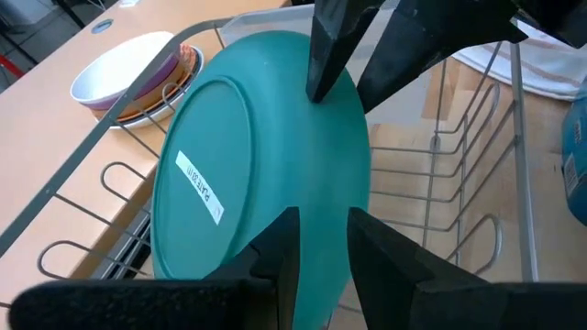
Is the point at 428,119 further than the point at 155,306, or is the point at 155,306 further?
the point at 428,119

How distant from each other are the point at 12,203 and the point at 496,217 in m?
0.69

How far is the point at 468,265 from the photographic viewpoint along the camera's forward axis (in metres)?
0.24

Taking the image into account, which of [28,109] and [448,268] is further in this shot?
[28,109]

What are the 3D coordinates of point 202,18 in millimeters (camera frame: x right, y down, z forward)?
(-224, -358, 706)

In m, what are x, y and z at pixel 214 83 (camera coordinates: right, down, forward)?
(-0.055, -0.057, 0.200)

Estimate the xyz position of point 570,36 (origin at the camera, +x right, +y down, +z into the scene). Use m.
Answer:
(0.119, -0.057, 0.128)

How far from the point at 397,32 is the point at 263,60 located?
7.1cm

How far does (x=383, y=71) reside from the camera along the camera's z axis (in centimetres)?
15.3

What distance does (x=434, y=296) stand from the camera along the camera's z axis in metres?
0.05

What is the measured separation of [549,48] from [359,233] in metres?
0.38

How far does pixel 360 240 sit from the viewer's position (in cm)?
8.3

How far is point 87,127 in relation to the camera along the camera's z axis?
0.56 m

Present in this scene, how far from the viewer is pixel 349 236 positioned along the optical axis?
0.10 metres

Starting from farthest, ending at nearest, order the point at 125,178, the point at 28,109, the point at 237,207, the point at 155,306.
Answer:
the point at 28,109
the point at 125,178
the point at 237,207
the point at 155,306

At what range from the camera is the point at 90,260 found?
36.2 centimetres

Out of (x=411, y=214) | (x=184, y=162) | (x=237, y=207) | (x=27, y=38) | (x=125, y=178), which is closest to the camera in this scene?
(x=237, y=207)

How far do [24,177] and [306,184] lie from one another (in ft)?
2.08

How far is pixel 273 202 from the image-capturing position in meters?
0.14

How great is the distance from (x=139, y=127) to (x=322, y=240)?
0.48 metres

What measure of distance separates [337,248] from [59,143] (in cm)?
64.3

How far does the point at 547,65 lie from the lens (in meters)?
0.32

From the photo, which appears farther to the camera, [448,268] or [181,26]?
[181,26]
